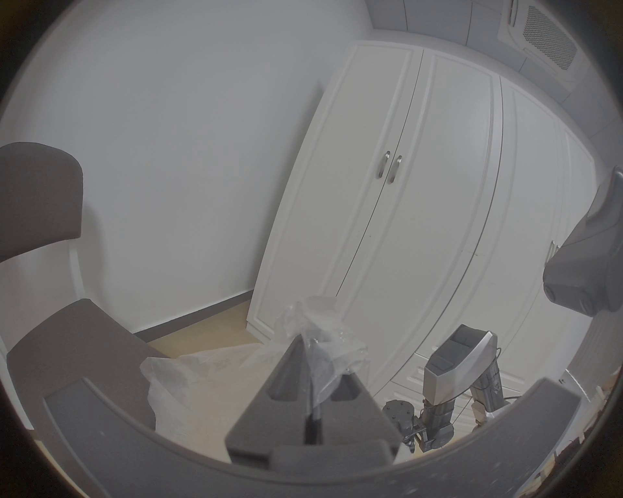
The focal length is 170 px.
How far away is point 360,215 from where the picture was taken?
601 millimetres

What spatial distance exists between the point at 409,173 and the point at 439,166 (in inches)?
4.51

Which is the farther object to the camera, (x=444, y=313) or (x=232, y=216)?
(x=232, y=216)

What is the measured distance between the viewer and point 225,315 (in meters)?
0.970

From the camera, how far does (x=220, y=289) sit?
90.9cm

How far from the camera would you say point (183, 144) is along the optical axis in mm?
423

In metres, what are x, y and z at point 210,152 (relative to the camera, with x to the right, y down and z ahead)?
(-0.384, -0.371, 0.527)

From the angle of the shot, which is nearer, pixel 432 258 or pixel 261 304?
pixel 432 258

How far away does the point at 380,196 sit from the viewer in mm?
565

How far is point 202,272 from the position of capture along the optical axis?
748 mm

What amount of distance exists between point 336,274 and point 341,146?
52.0 cm

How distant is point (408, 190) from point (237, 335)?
1110 millimetres

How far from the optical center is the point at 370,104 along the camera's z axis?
53.2 centimetres

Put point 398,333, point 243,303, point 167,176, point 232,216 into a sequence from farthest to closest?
point 243,303, point 232,216, point 398,333, point 167,176

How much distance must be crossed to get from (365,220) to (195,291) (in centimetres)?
87.3

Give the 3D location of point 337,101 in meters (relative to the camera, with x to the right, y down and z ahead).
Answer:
(0.119, -0.659, 0.586)

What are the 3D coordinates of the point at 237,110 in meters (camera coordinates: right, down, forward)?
(-0.293, -0.555, 0.514)

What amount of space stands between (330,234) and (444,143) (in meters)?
0.568

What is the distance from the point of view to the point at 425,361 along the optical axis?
0.511 m

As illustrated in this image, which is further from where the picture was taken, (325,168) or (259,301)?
(259,301)

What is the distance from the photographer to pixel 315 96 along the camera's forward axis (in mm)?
806

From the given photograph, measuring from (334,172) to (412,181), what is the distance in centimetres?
29.8

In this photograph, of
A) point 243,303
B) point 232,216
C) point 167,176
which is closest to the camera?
point 167,176
